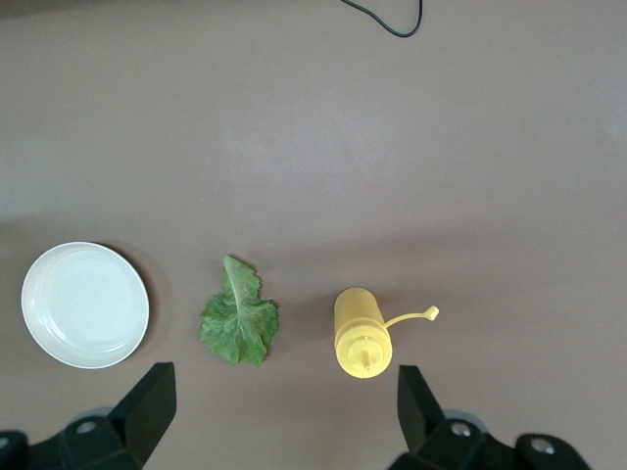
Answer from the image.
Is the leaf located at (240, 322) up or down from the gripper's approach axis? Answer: Down.
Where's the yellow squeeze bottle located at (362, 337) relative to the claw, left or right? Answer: Right.
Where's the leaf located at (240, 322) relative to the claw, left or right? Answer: Left.
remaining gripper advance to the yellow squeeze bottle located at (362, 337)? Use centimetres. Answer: Around 23.8 centimetres.
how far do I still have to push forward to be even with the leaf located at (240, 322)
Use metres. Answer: Around 0.396 metres.
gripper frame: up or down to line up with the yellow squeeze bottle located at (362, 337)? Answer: Down.
